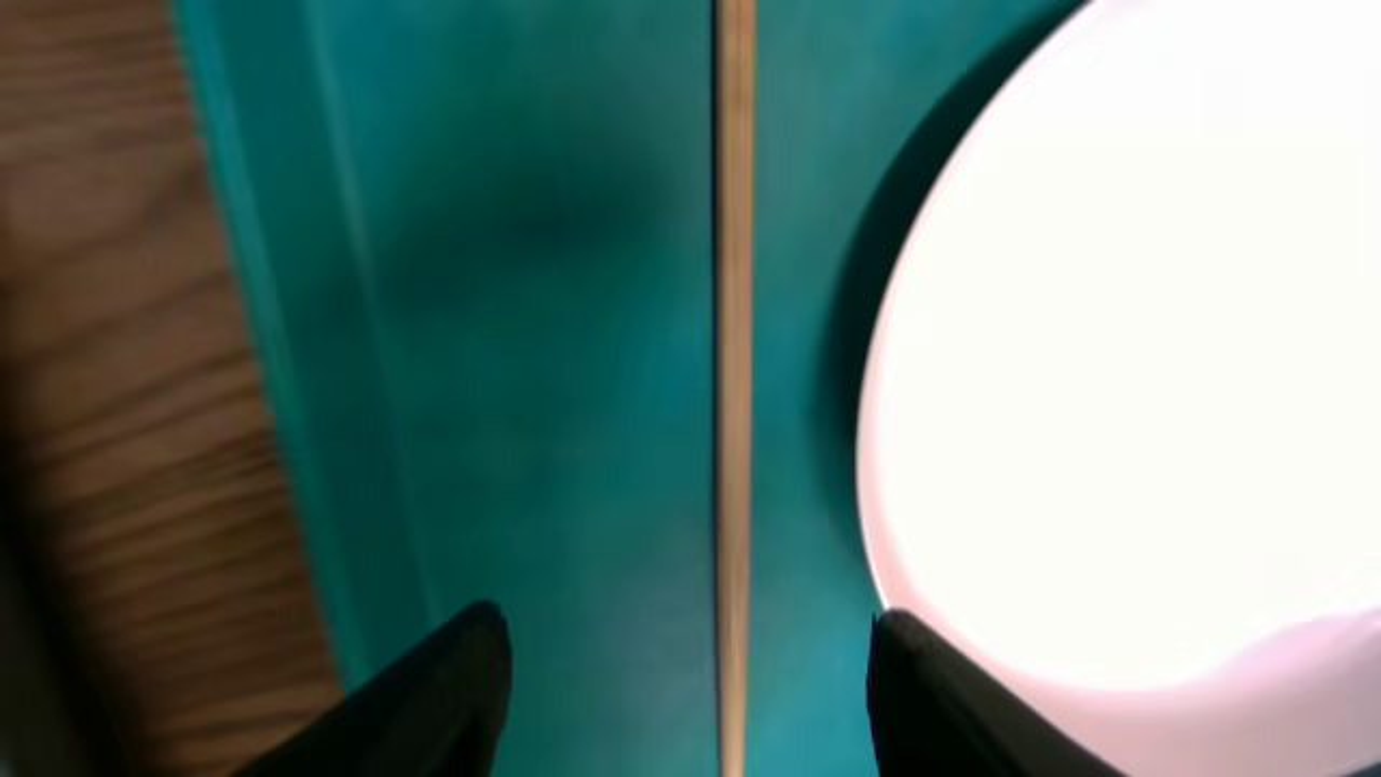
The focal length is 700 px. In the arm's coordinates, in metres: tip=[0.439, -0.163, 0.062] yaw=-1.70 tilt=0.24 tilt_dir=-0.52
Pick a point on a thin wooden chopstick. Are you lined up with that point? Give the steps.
Thin wooden chopstick: at (736, 46)
Spot straight below the gripper: (663, 482)
Error right in the image ≈ 0.014 m
Error up in the image ≈ 0.088 m
Image right, in the arm's axes = (cos(yaw), sin(yaw)) = (cos(-1.70), sin(-1.70)) = (-0.129, -0.992)
Image up, in the arm's axes = (-sin(yaw), cos(yaw)) = (0.992, -0.129)
Move = error right * image right + error up * image up = 0.014 * (-0.129, -0.992) + 0.088 * (0.992, -0.129) = (0.085, -0.025) m
Goal = tip + move = (0.439, -0.163) + (0.085, -0.025) = (0.524, -0.188) m
Length of the move = sqrt(0.085^2 + (-0.025)^2) = 0.089 m
Lined up (within 0.02 m)? 0.089 >= 0.02, so no
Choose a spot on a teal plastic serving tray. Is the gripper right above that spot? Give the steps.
Teal plastic serving tray: at (462, 160)
Spot straight below the gripper: (663, 482)
Error right in the image ≈ -0.038 m
Error up in the image ≈ 0.067 m
Image right, in the arm's axes = (cos(yaw), sin(yaw)) = (cos(-1.70), sin(-1.70)) = (-0.129, -0.992)
Image up, in the arm's axes = (-sin(yaw), cos(yaw)) = (0.992, -0.129)
Move = error right * image right + error up * image up = -0.038 * (-0.129, -0.992) + 0.067 * (0.992, -0.129) = (0.071, 0.029) m
Goal = tip + move = (0.439, -0.163) + (0.071, 0.029) = (0.510, -0.134) m
Length of the move = sqrt(0.071^2 + 0.029^2) = 0.077 m
Lined up (within 0.02 m)? 0.077 >= 0.02, so no
